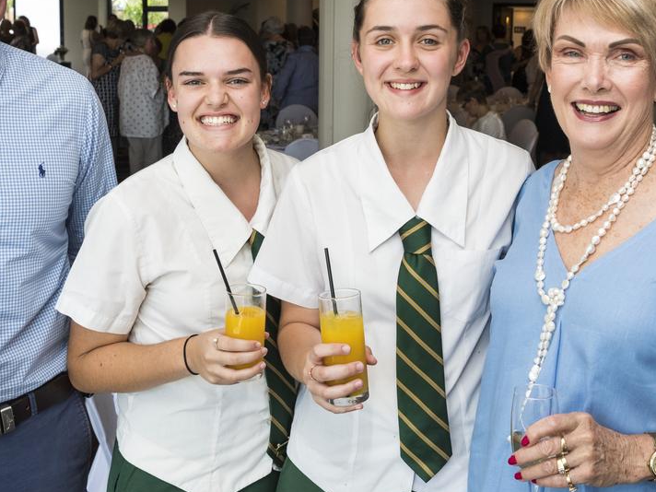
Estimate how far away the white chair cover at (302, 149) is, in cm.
673.8
